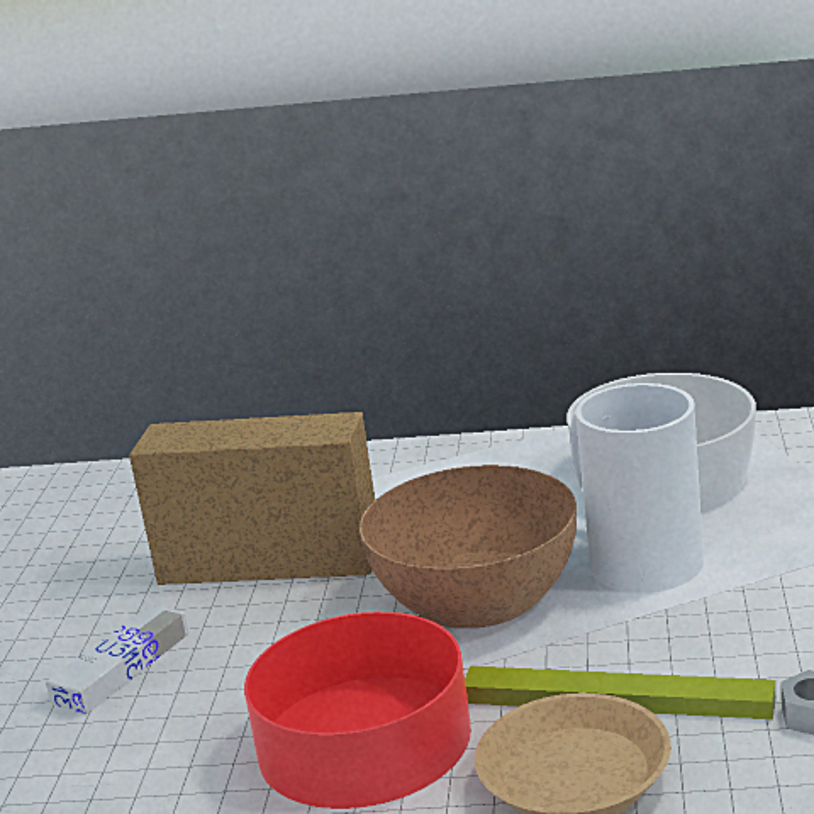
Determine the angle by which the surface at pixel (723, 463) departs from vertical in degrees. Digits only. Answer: 8
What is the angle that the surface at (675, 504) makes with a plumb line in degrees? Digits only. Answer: 0
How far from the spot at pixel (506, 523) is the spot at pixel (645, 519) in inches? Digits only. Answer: 4.5
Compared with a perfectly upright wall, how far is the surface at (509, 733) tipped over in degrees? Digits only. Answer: 36
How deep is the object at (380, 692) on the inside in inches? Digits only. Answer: 1.7
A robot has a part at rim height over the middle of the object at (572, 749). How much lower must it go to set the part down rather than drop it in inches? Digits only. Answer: 0.5
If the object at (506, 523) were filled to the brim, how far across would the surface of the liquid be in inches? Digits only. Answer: 5.1
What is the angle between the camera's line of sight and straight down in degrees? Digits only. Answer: 67
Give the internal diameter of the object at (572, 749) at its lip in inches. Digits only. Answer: 3.7
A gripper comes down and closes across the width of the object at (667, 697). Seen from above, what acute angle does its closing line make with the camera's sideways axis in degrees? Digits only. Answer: 70
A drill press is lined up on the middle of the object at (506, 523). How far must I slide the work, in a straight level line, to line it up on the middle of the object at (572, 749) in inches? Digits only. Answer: 7.8
